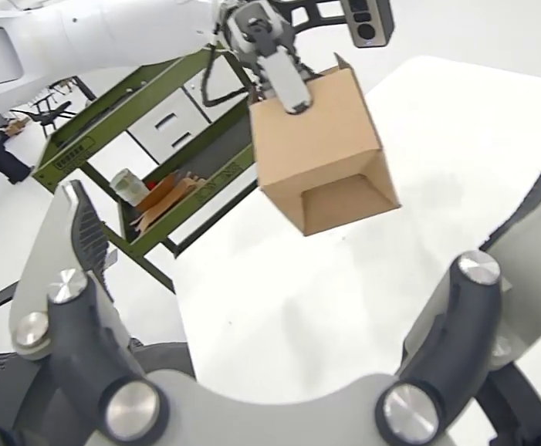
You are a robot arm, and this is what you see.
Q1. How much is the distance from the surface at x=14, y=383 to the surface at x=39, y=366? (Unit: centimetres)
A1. 0.5cm

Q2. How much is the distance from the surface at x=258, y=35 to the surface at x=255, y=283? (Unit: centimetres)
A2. 35.3cm

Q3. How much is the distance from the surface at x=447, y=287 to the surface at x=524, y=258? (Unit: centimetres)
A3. 1.9cm

